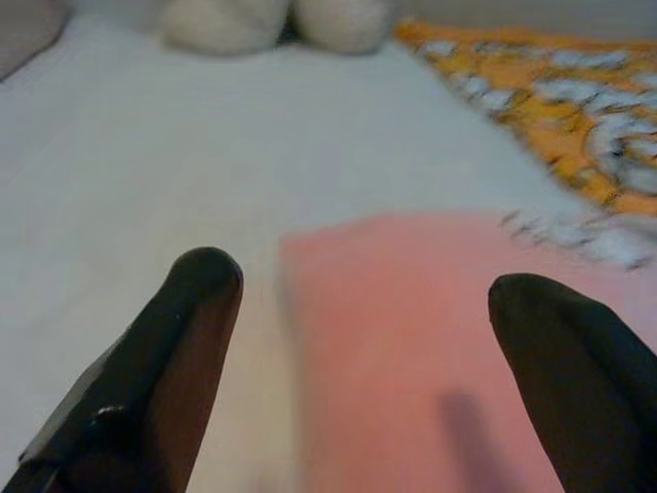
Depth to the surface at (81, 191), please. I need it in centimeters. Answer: 44.7
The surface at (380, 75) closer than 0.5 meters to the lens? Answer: no
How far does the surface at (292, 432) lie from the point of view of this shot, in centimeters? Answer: 25.4
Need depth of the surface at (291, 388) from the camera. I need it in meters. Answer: 0.277
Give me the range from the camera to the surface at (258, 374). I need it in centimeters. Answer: 28.7
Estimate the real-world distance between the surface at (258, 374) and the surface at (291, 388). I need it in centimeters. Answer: 2.7
